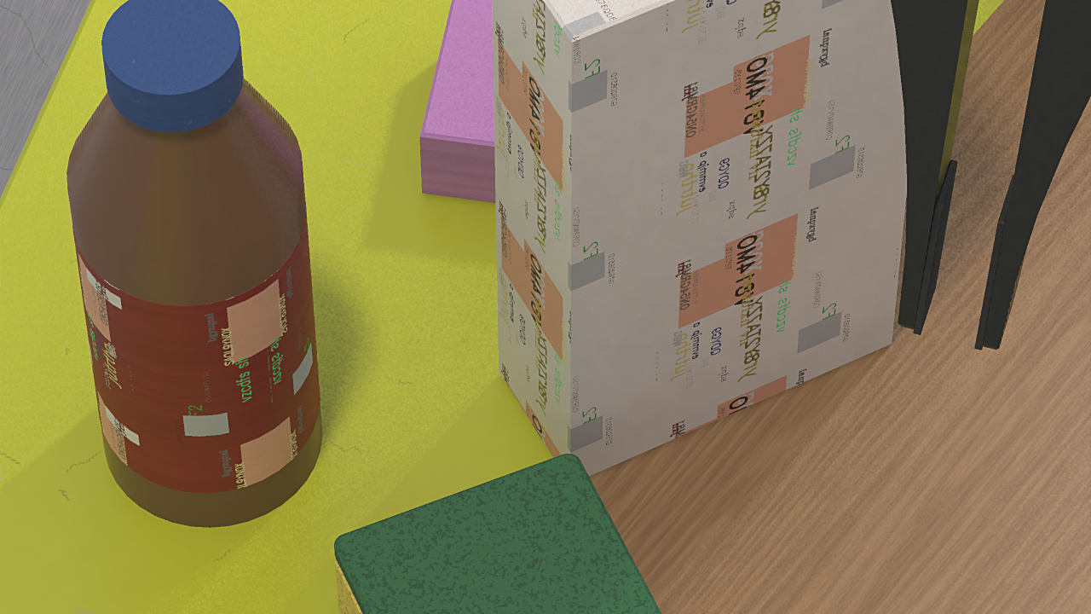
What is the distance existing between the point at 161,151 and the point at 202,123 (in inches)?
0.50

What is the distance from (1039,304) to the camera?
3.771 feet

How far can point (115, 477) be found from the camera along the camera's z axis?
3.669ft

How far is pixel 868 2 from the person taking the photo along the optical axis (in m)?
1.025

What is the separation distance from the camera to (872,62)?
1043 millimetres

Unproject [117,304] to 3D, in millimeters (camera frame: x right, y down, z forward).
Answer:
(-96, -1, 1047)

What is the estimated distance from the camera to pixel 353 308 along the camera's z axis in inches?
45.27

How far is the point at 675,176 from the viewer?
103.9cm

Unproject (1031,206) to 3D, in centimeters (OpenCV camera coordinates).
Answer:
(7.8, -1.6, 74.4)

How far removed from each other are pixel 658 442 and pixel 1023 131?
397 mm

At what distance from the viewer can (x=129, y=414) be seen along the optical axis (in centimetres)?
108.3

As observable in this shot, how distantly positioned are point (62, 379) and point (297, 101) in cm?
10.2

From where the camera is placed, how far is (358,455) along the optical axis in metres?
1.124

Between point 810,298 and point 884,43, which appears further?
point 810,298

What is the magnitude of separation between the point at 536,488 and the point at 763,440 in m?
0.070

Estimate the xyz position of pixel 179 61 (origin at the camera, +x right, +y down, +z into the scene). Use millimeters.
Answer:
(-79, -53, 1002)

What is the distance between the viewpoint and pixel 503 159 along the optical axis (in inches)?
41.82

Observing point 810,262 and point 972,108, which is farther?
point 972,108

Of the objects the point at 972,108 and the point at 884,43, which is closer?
the point at 884,43

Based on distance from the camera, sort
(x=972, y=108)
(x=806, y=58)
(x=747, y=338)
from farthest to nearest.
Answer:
(x=972, y=108)
(x=747, y=338)
(x=806, y=58)

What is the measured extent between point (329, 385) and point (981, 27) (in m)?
0.200

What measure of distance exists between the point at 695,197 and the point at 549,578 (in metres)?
0.095

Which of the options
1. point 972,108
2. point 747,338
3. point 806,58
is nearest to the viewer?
point 806,58
